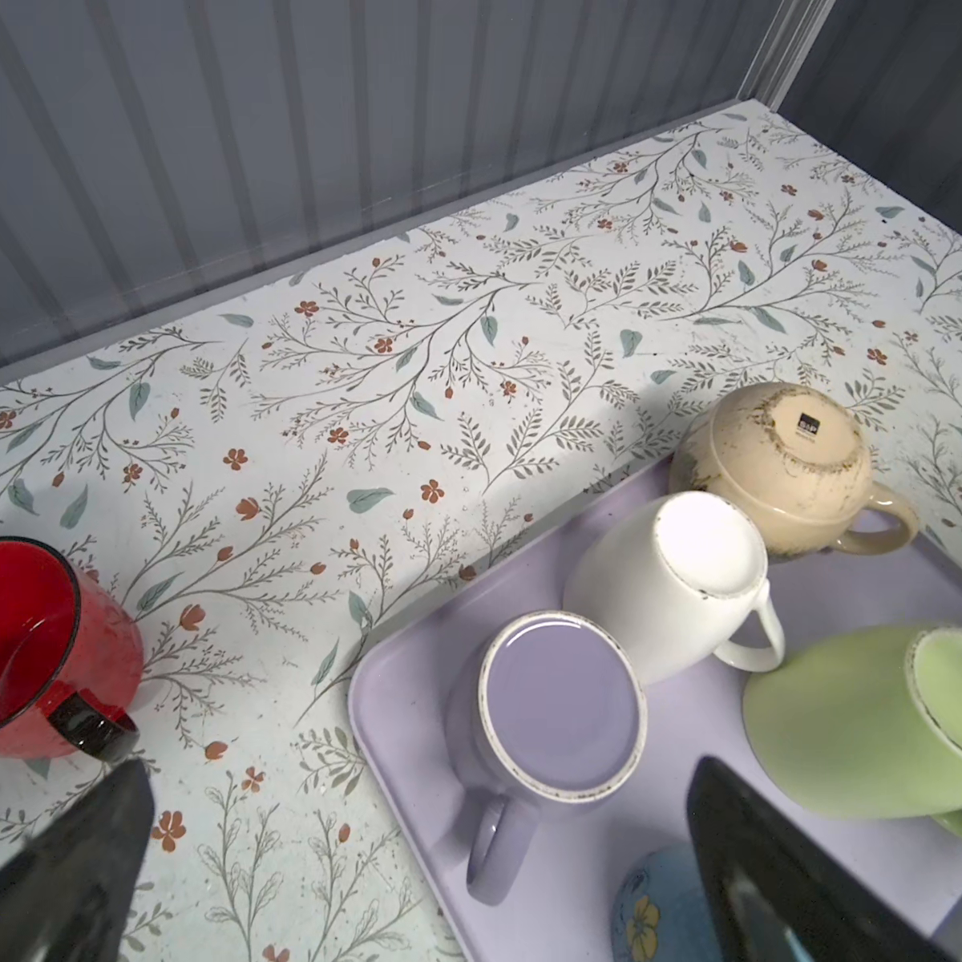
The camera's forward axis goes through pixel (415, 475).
1. Tell me the x, y and z of the green mug as seen from the camera, in centimeters, with x forward, y left, z up.
(23.6, -20.3, -10.3)
